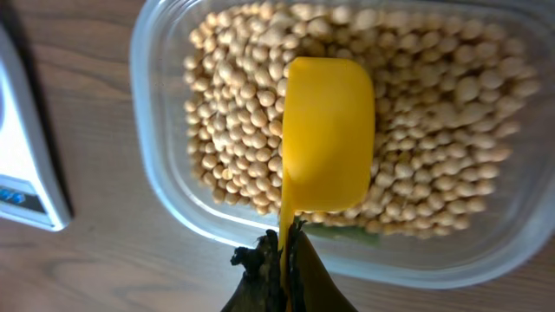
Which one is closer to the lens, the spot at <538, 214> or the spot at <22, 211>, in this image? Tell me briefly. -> The spot at <538, 214>, by the look of it.
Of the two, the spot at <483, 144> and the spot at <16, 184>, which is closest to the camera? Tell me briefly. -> Should be the spot at <483, 144>.
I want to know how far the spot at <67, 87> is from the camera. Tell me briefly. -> Looks like 21.2 cm.
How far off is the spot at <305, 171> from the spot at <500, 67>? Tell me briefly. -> Looks like 8.1 cm.
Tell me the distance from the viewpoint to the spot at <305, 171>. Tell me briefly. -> 10.1 cm from the camera.
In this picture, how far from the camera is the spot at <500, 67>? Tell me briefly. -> 10.2 cm.
